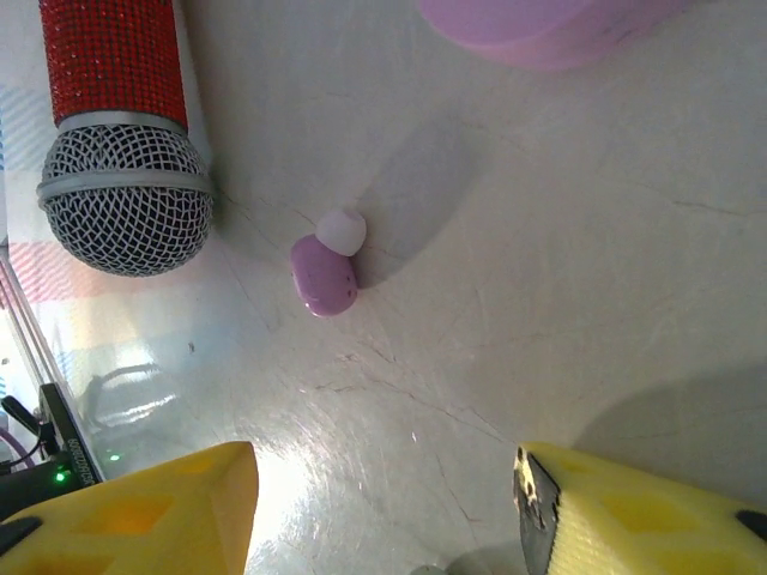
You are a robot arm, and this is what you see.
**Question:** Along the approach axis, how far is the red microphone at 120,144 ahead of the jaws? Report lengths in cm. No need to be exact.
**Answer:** 7 centimetres

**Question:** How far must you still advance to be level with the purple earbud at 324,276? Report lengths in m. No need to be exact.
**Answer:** 0.04 metres

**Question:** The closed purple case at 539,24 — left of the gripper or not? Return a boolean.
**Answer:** false

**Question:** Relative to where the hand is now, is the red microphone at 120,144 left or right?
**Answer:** left

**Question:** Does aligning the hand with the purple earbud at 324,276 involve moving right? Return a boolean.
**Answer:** false

